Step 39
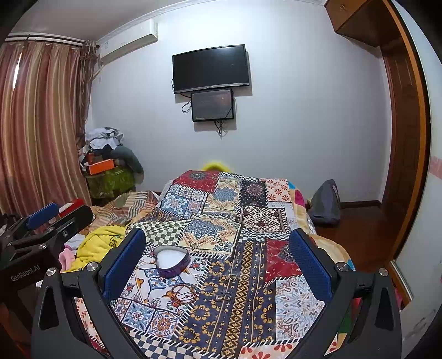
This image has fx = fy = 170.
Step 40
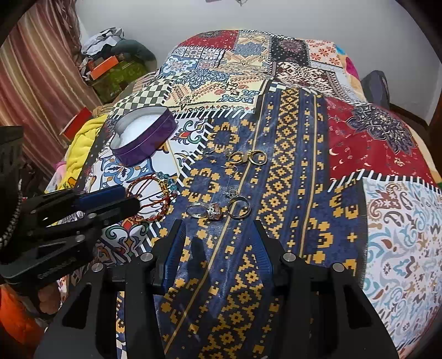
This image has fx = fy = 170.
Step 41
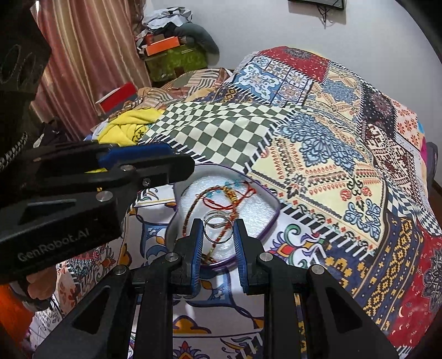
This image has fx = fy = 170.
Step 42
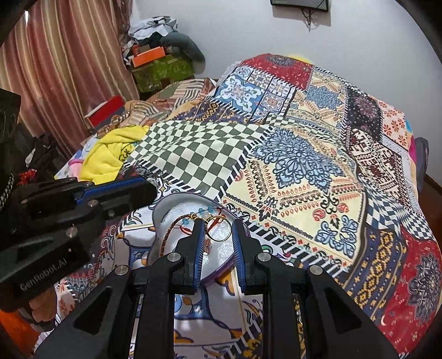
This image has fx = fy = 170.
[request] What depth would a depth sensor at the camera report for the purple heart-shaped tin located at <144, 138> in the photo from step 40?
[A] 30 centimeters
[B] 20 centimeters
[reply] [B] 20 centimeters
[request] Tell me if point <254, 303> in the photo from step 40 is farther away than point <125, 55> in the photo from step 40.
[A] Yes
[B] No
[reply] [B] No
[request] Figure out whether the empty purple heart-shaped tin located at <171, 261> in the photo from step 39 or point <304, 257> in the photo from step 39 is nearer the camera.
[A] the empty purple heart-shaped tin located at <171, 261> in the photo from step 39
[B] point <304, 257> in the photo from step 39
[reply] [B] point <304, 257> in the photo from step 39
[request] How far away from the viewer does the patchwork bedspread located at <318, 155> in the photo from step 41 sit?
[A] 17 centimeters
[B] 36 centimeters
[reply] [A] 17 centimeters
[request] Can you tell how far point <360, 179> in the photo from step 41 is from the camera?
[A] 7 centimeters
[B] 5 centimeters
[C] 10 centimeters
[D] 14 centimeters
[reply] [D] 14 centimeters
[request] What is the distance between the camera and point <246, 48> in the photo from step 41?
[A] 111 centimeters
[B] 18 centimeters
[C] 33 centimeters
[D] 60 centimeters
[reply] [A] 111 centimeters
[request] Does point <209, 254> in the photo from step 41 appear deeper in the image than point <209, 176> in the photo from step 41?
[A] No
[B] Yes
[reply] [A] No
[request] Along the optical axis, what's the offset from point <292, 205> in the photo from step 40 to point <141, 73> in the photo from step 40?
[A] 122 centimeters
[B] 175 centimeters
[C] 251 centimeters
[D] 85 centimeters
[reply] [A] 122 centimeters
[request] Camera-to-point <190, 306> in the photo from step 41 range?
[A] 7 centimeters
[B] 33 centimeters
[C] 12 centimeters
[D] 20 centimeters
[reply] [C] 12 centimeters
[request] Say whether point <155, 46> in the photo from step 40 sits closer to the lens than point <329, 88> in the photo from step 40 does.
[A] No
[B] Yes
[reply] [A] No
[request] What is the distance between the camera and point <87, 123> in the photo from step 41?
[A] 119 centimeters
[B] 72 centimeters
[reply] [A] 119 centimeters
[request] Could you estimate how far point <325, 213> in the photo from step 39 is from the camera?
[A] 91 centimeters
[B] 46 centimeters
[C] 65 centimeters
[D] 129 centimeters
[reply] [D] 129 centimeters
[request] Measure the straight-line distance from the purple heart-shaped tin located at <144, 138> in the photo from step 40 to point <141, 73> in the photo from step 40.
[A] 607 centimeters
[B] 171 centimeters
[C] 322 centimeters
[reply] [B] 171 centimeters
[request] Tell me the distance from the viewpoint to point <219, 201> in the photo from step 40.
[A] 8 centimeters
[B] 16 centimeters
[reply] [B] 16 centimeters
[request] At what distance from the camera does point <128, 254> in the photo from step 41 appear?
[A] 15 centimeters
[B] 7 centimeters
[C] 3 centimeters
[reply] [A] 15 centimeters
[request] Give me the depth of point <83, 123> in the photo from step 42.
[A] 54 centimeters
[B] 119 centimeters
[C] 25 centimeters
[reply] [B] 119 centimeters
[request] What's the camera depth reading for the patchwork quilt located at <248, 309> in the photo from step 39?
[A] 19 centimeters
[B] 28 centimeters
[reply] [B] 28 centimeters
